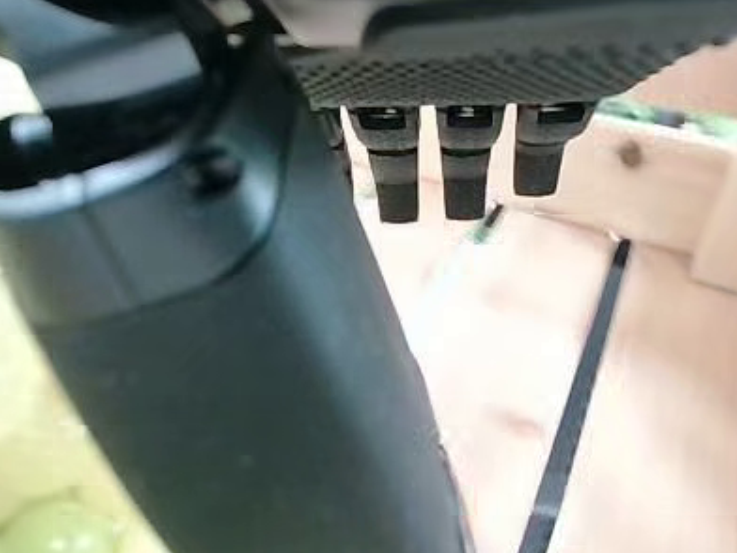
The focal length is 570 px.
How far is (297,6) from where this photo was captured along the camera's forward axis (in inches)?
2.05

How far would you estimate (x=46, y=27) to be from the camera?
5.1 cm

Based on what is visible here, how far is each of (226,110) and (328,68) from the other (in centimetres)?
2.1

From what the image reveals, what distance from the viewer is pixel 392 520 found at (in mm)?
72

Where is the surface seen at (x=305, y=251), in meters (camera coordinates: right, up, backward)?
(-0.006, 0.003, -0.057)

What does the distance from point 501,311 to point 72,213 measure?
0.242m

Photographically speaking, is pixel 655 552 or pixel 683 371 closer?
pixel 655 552

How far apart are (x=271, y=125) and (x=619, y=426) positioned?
223mm

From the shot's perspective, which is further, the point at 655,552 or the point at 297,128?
the point at 655,552

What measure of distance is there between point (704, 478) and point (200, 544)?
0.700 feet

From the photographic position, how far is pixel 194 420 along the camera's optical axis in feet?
0.200

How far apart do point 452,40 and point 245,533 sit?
0.195 feet

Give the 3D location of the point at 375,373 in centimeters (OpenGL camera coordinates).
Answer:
(0.1, -1.1, -6.6)

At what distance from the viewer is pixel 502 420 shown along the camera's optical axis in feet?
0.773

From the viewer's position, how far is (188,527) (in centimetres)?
6.8

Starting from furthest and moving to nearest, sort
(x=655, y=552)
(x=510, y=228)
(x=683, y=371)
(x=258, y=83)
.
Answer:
(x=510, y=228) → (x=683, y=371) → (x=655, y=552) → (x=258, y=83)

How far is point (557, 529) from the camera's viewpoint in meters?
0.205

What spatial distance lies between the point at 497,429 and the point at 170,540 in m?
0.184

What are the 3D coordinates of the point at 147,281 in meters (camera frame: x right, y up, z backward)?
(-0.020, 0.000, -0.054)

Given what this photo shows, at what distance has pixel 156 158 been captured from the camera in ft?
0.165

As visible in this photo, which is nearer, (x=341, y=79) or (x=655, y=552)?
(x=341, y=79)

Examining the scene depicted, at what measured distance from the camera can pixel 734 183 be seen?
25.4 centimetres

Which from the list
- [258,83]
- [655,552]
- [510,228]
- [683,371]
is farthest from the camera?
[510,228]
